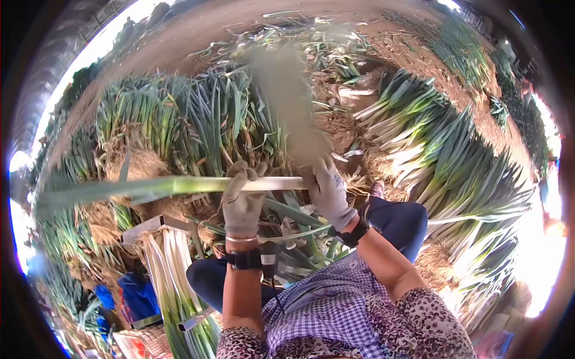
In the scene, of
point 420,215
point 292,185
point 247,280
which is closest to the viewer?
point 247,280

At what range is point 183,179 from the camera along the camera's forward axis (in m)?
0.279

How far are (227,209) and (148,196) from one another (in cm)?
20.9

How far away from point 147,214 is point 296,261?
29.52 inches

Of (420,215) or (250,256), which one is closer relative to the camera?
(250,256)

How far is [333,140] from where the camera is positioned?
0.984 meters

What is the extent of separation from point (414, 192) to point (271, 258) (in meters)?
0.908

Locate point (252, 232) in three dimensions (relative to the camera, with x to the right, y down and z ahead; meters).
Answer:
(-0.074, 0.096, 0.332)

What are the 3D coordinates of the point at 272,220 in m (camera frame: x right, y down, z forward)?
(-0.081, 0.161, 0.758)

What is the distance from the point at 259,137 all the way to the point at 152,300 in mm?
1133

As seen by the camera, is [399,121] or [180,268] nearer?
[180,268]

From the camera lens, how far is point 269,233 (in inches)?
27.96

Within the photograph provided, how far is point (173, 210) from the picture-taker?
762mm

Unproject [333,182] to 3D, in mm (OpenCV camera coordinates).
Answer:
(74, 1, 327)

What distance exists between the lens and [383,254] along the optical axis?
30.0 centimetres

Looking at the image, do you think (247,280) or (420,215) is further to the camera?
(420,215)

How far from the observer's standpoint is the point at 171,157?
846mm

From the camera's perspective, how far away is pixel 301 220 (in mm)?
706

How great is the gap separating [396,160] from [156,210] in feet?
4.202

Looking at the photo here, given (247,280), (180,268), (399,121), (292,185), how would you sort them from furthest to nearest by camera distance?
1. (399,121)
2. (180,268)
3. (292,185)
4. (247,280)

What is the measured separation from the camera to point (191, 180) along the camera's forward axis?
28.6 centimetres

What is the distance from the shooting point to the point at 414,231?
1.415ft

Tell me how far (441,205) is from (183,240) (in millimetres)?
1311
